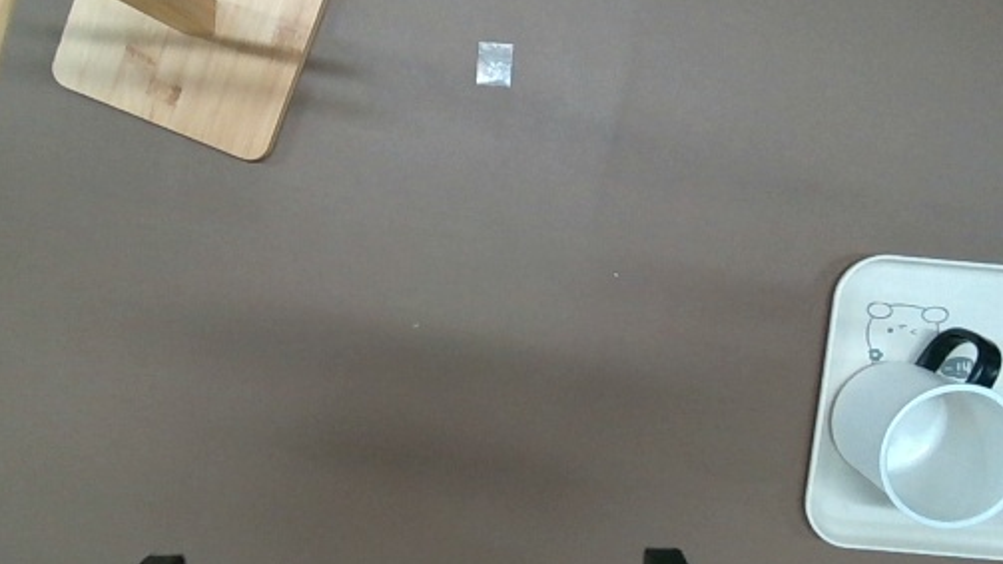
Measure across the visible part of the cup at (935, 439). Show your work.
True span ≈ 11.1 cm
Edges: (900, 362), (975, 523)
Span in pixels = √((975 − 900)² + (523 − 362)²) = 178 px
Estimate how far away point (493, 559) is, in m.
0.579
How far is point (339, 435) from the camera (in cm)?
57.0
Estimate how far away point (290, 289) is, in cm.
55.8
